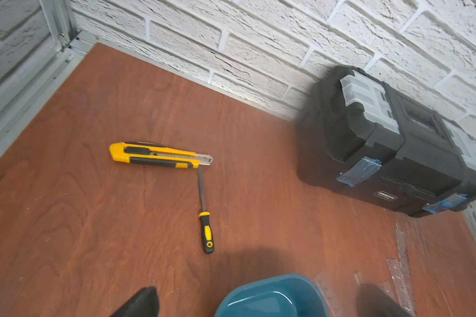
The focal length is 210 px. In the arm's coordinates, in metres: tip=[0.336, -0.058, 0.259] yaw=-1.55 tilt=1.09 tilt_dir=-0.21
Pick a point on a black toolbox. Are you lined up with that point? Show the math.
Black toolbox: pixel (381, 150)
Going straight down, the gripper lands at: (185, 310)
Gap right in the image ≈ 0.271 m
Gap up in the image ≈ 0.220 m
Image right, in the arm's axes = (cos(yaw), sin(yaw)) = (cos(-1.55), sin(-1.55)) = (0.021, -1.000)
Image up, in the arm's axes = (-sin(yaw), cos(yaw)) = (1.000, 0.021)
Move = gap right × image right + gap up × image up = 0.271 × (0.021, -1.000) + 0.220 × (1.000, 0.021) = (0.226, -0.266) m
Target = tip + move = (0.336, -0.058) + (0.226, -0.266) = (0.562, -0.324) m
Distance to move = √(0.226² + (-0.266)²) = 0.349 m
Lined up (within 0.02 m)? 0.349 ≥ 0.02, so no
